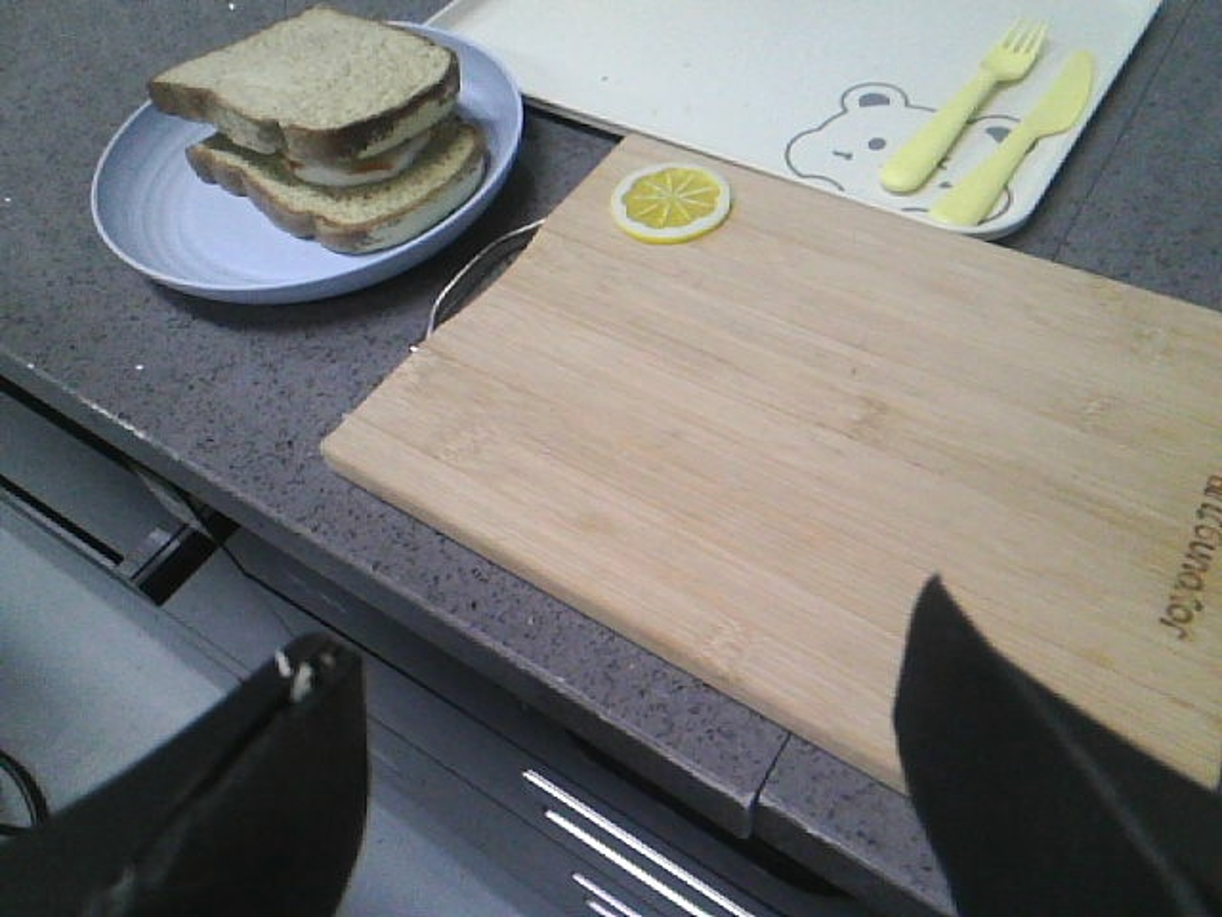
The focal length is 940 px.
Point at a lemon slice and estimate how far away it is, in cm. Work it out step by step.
Pixel: (669, 201)
Edges: (611, 202), (730, 202)
Size in the image = 730 - 611 = 119 px
True size ≈ 5.7 cm
Distance from the camera = focal length * true size / size in the image = 940 * 5.7 / 119 = 45.0 cm
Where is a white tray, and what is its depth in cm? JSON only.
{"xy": [783, 86], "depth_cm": 53.4}
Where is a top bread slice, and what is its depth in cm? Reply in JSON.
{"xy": [329, 86], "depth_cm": 46.9}
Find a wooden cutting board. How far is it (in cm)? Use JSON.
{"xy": [728, 440], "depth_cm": 36.9}
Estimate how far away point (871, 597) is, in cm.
32.3
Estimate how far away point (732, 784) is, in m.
0.305
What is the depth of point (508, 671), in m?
0.347
